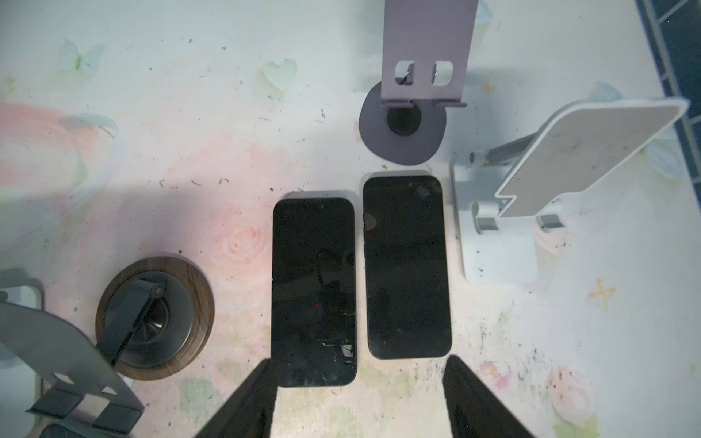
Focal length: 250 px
range to the phone at pixel (312, 326): 21.0 centimetres
the phone at pixel (312, 326) sideways correction: 3.6 centimetres left
